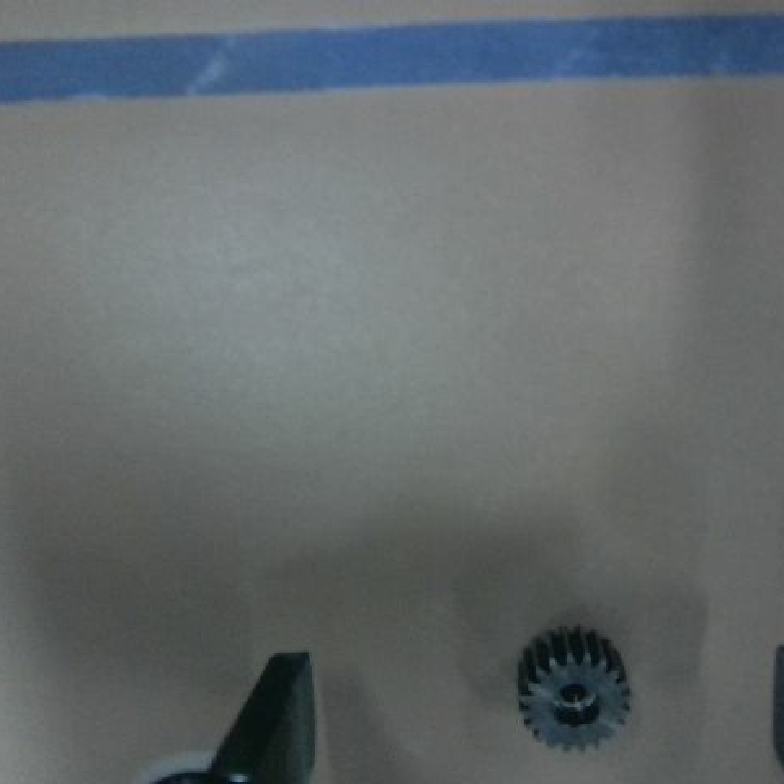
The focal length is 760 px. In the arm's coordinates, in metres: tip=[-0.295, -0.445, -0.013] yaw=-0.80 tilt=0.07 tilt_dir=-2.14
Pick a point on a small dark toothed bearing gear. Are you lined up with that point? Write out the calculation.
Small dark toothed bearing gear: at (575, 694)
Where the gripper would land: (538, 666)
Offset right in the picture ≈ 0.007 m
Offset up in the picture ≈ 0.000 m
Picture right, in the arm's axes = (cos(yaw), sin(yaw)) = (cos(-0.80), sin(-0.80)) = (0.697, -0.717)
Picture up, in the arm's axes = (-sin(yaw), cos(yaw)) = (0.717, 0.697)
Move = offset right * picture right + offset up * picture up = 0.007 * (0.697, -0.717) + 0.000 * (0.717, 0.697) = (0.005, -0.005) m
Target = tip + move = (-0.295, -0.445) + (0.005, -0.005) = (-0.290, -0.450) m
Length of the move = sqrt(0.005^2 + (-0.005)^2) = 0.007 m
Lined up (within 0.02 m)? 0.007 < 0.02, so yes
